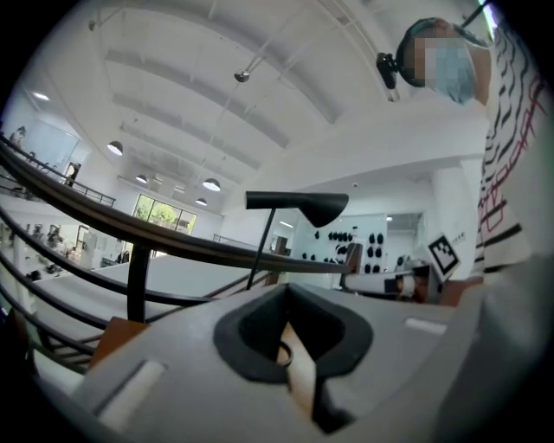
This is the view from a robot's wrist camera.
Q1. Which one's further back, the spot at pixel (273, 133) or the spot at pixel (351, 221)?
A1. The spot at pixel (351, 221) is deeper.

Q2. Give me the depth of the spot at pixel (378, 258).
A2. I'd estimate 304cm.

Q3. Which of the spot at pixel (318, 233) and the spot at pixel (311, 175) is the camera farther from?
A3. The spot at pixel (318, 233) is further away.

Q4. Estimate the distance from the camera to the spot at pixel (391, 155).
A4. 146cm, roughly.

Q5. For this image, determine the depth of the spot at pixel (183, 118).
A5. About 284cm from the camera.

Q6. Straight-line distance, the spot at pixel (311, 175) to the spot at pixel (273, 133)?
A6. approx 200cm

Q7. Give an estimate of the distance between the spot at pixel (351, 221) and the spot at pixel (318, 233).
A7. I'd say 128cm.

